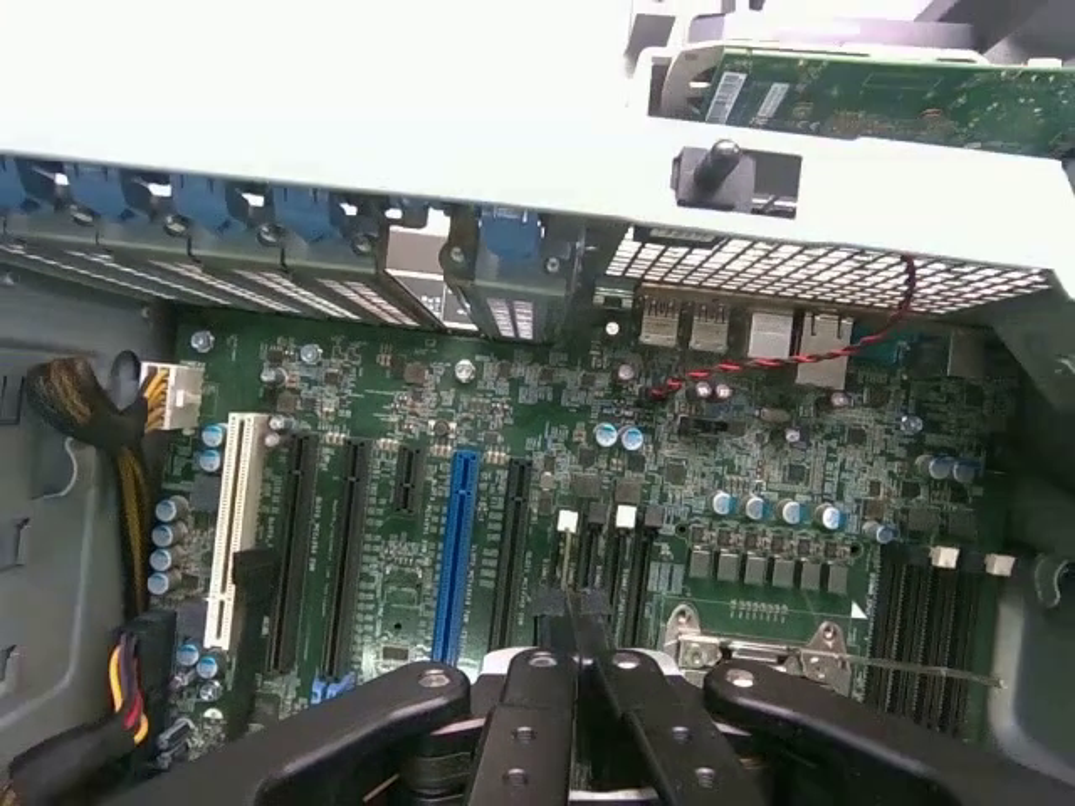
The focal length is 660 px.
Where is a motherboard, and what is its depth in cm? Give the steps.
Position in the image: (382, 491)
Endpoints: (154, 531), (994, 550)
Apparent span = √((994 - 154)² + (550 - 531)²) = 840 px
True span ≈ 31.7 cm
Distance from the camera = focal length × true span / apparent span = 660 × 31.7 / 840 = 24.9 cm
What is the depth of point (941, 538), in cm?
24.9
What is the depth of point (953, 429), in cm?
25.1
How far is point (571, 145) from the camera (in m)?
0.10
